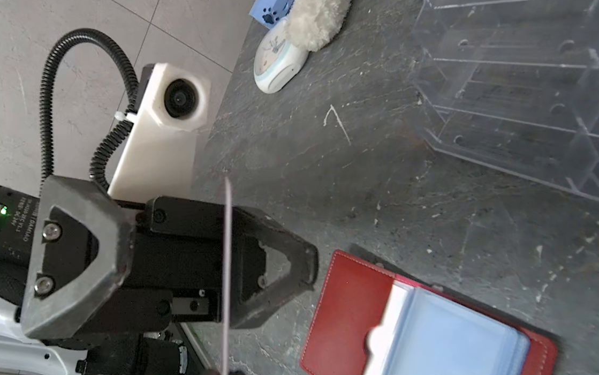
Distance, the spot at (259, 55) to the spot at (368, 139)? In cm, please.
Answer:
26.1 cm
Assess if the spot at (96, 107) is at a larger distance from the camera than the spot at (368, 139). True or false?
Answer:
true
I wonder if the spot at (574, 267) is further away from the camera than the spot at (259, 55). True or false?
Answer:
false
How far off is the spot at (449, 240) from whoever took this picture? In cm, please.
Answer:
28.8 cm
